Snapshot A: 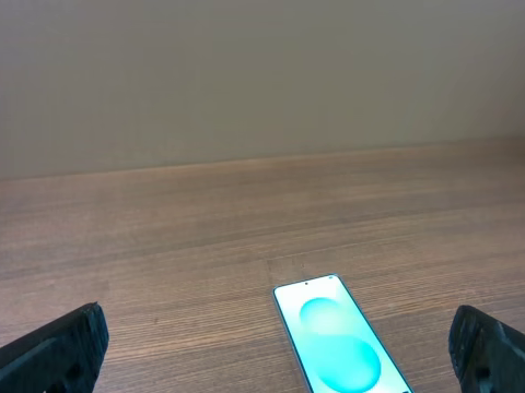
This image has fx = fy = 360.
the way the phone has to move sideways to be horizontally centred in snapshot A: left.
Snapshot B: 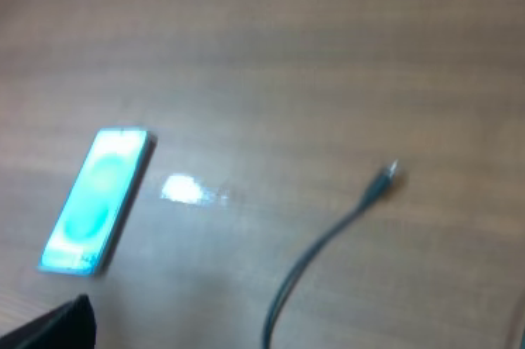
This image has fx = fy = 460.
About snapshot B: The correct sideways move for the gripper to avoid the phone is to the right.
